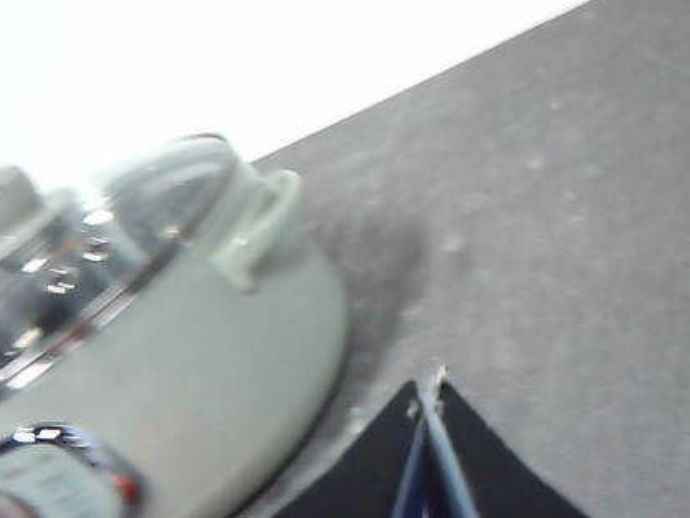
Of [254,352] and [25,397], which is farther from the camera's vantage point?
[254,352]

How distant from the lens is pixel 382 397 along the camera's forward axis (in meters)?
0.417

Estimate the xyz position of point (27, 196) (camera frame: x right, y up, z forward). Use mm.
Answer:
(-169, 33, 423)

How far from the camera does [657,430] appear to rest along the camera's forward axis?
0.296m

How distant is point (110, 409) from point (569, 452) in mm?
200

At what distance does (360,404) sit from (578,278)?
14.0cm

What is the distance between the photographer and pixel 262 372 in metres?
0.383

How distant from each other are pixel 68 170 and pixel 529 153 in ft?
2.086

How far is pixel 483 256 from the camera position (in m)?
0.468

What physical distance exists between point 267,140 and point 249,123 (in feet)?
0.091

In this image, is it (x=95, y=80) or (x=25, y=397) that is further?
(x=95, y=80)

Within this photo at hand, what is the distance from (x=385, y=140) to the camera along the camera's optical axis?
2.354ft

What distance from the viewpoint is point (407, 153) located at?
661mm

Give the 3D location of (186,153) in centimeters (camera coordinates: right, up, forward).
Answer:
(-9.4, 6.3, 46.0)

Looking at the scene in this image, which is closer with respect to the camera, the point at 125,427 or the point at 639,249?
the point at 125,427

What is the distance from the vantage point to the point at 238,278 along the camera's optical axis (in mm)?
369

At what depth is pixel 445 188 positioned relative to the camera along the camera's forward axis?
0.571 metres

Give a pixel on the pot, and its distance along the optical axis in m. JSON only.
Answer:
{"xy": [131, 372], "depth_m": 0.343}
